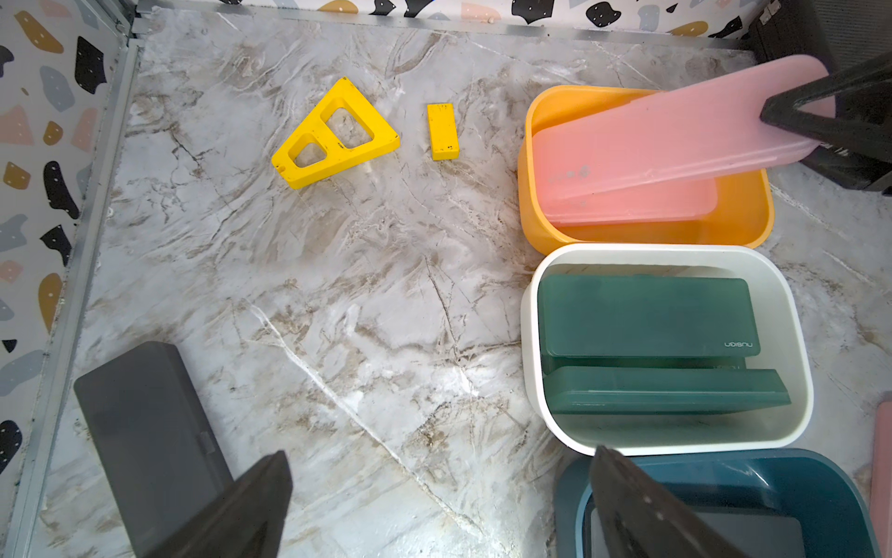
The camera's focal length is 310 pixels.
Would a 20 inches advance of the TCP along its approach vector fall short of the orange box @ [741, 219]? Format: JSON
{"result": false}
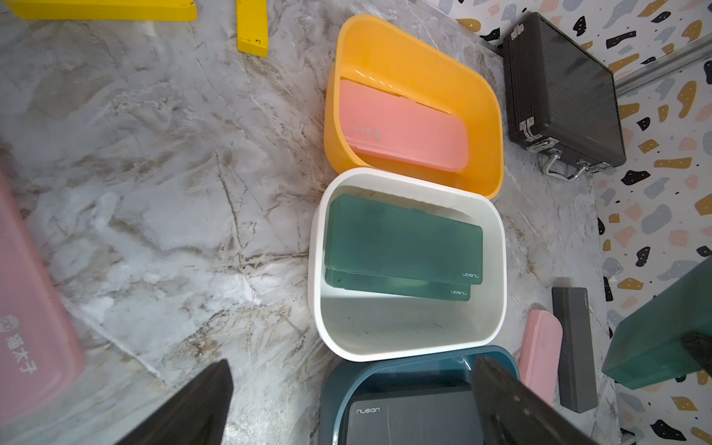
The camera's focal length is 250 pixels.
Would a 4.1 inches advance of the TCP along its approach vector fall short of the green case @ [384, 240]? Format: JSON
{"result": true}
